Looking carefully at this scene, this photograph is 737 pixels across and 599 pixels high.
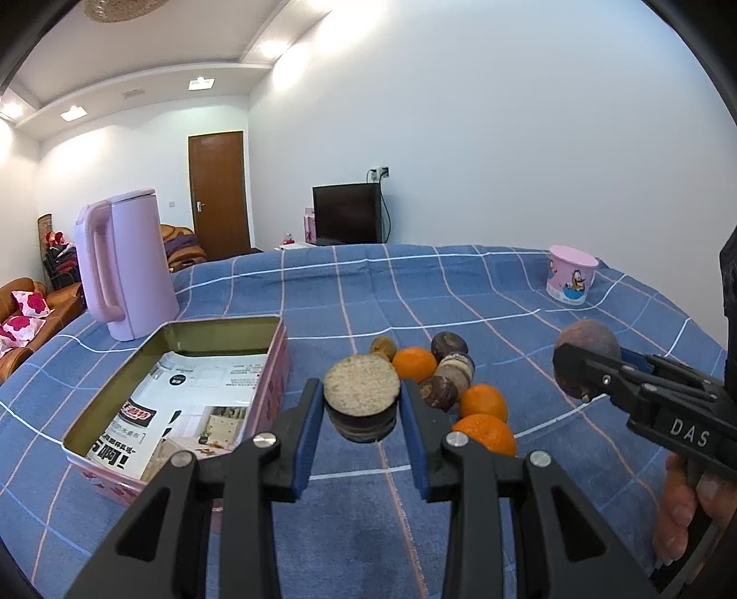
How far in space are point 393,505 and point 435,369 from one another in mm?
123

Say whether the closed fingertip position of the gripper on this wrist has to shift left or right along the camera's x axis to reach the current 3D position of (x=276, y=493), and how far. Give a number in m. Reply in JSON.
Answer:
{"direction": "left", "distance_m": 0.023}

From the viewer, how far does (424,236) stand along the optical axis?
1.57m

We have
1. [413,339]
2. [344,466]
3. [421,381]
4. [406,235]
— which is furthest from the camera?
[406,235]

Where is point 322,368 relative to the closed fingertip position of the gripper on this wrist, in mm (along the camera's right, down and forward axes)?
(-37, 17, 137)

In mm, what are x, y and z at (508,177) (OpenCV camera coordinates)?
(676, -629, 1049)

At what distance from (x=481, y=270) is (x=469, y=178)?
101.7 cm

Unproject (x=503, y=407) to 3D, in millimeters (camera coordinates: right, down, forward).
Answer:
(102, 66, 176)

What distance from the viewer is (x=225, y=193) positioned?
3.64 meters

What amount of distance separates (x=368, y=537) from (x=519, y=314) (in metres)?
0.35

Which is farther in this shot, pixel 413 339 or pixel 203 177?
pixel 203 177

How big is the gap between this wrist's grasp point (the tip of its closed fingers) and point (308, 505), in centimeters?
8.4

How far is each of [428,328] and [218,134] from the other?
4.55 meters

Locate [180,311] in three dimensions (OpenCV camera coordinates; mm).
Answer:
(-303, -7, 406)

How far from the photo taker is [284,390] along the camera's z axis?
0.24 meters

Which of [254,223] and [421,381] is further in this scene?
[254,223]

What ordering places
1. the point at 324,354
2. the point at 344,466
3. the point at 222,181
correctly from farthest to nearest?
the point at 222,181
the point at 324,354
the point at 344,466

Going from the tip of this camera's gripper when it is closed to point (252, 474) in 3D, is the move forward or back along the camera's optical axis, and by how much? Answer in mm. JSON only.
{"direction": "back", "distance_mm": 69}

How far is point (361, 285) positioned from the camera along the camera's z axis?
44.1 cm

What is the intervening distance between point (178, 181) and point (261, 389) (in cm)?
435.1

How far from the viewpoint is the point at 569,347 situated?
12.1cm

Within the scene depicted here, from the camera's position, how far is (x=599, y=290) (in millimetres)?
398

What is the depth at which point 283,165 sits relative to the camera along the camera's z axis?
2763 mm

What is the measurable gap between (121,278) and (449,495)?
43.5 cm

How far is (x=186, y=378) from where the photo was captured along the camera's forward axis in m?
0.24

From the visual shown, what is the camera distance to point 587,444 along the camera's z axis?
0.15 m

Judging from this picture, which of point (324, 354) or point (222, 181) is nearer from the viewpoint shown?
point (324, 354)
